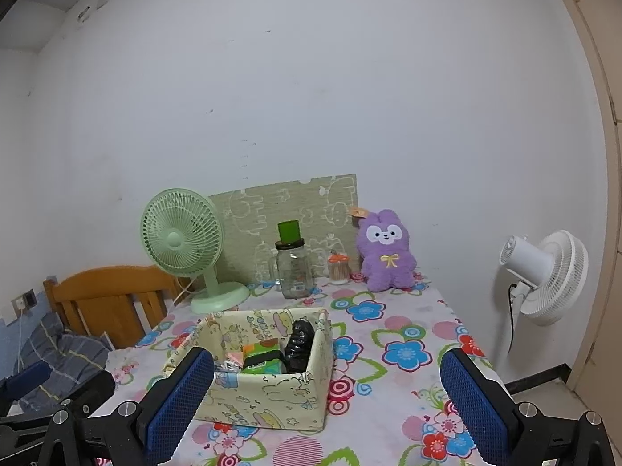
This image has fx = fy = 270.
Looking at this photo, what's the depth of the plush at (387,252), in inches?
25 inches
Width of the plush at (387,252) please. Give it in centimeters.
13 centimeters
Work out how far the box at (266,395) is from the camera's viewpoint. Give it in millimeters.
272 millimeters
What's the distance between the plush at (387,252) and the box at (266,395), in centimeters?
47 centimeters
